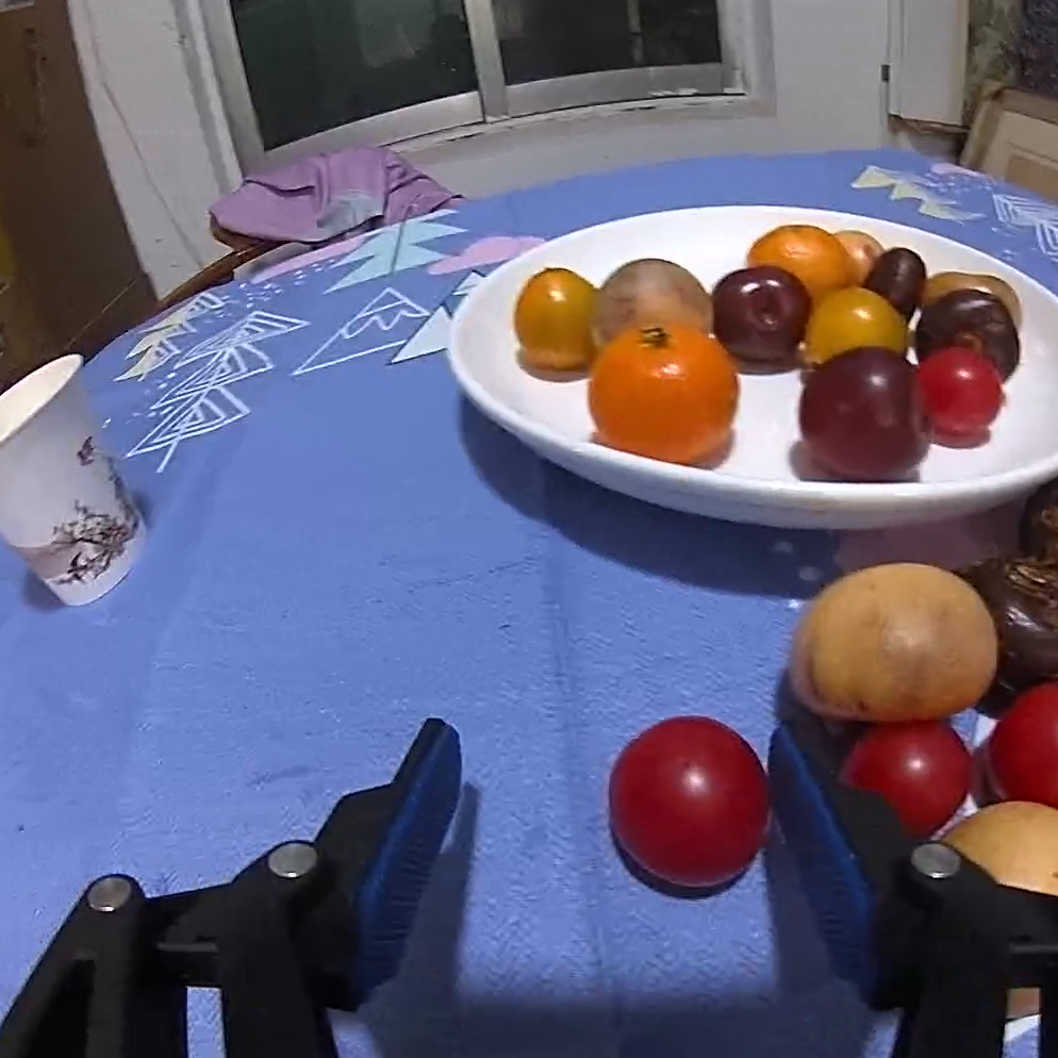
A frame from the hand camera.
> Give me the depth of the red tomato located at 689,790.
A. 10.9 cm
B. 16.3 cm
A
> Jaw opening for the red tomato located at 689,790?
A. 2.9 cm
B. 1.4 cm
A
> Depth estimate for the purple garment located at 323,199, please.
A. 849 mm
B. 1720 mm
A
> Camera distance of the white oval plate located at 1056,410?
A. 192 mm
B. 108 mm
A
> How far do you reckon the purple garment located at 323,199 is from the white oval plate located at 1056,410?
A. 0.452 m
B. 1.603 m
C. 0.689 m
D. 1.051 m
D
